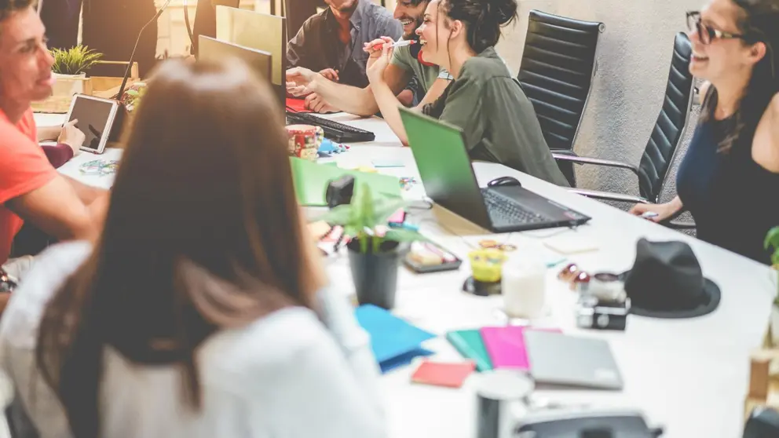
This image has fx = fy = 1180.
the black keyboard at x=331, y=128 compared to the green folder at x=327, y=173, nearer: The green folder
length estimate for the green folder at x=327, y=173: 0.29 m
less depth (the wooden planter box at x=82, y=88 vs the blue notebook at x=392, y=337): The blue notebook
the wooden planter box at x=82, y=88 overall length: 0.38 m
